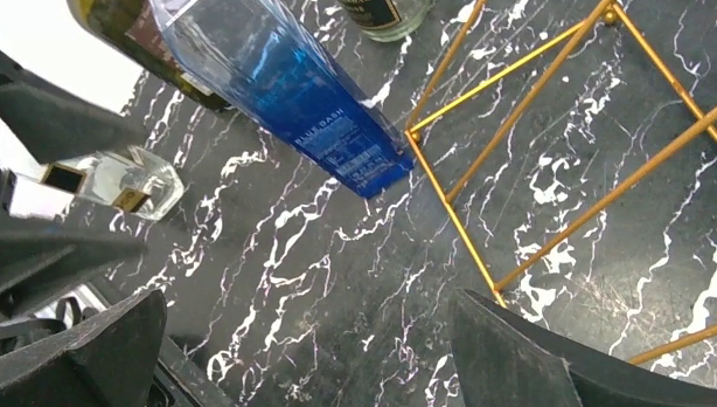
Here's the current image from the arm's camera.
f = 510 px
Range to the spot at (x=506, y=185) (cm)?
I'd say 44.3 cm.
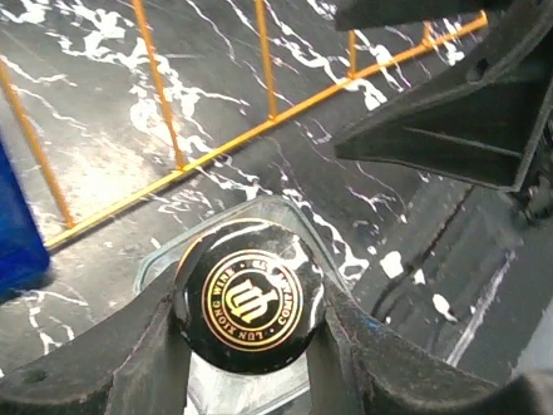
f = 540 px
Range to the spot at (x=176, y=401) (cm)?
I'd say 11.4 cm.
